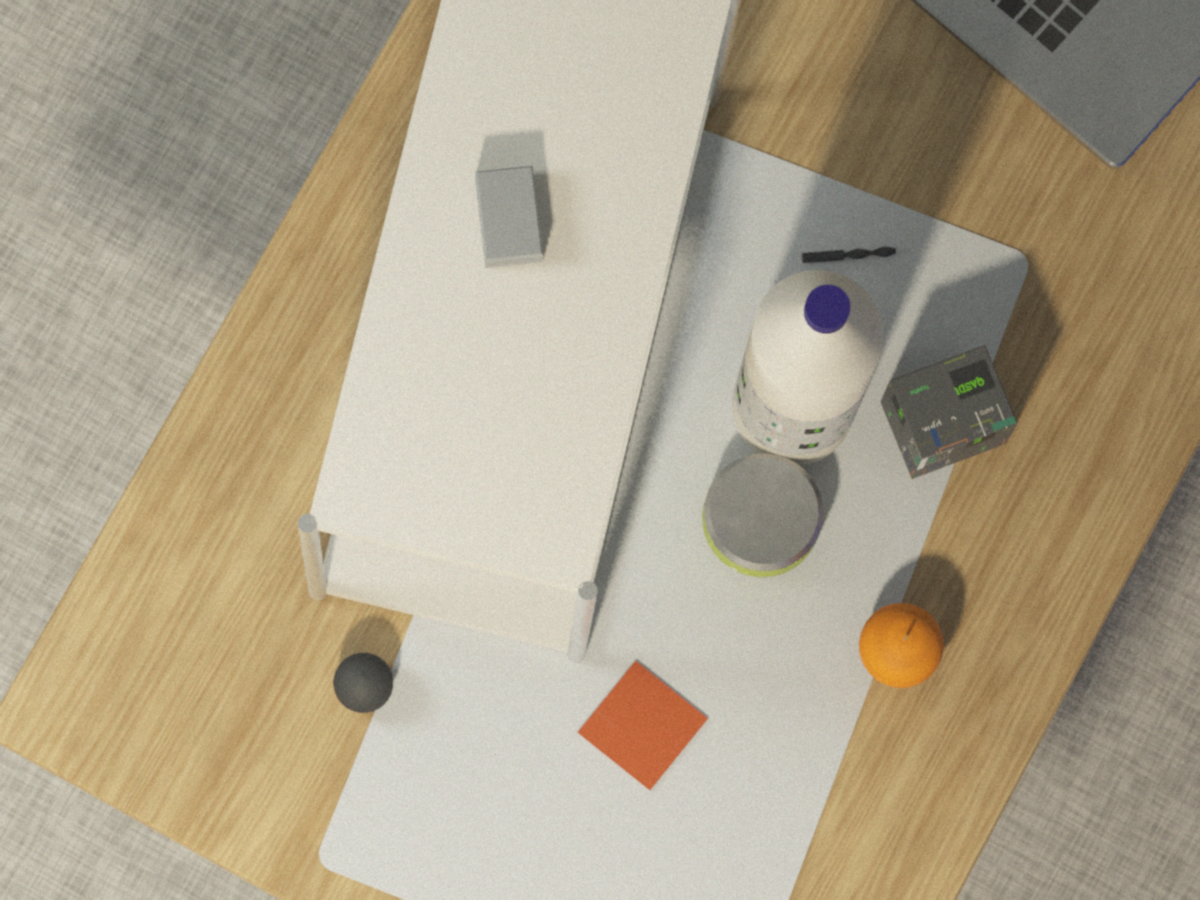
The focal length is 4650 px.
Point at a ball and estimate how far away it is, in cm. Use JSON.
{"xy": [363, 682], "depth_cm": 326.0}
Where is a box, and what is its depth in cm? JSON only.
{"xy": [948, 412], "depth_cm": 328.2}
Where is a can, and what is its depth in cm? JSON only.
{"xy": [762, 515], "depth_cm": 330.1}
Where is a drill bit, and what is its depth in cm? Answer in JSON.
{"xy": [842, 254], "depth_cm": 337.0}
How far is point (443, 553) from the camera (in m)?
3.056
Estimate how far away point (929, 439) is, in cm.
327.8
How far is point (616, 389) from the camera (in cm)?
308.2
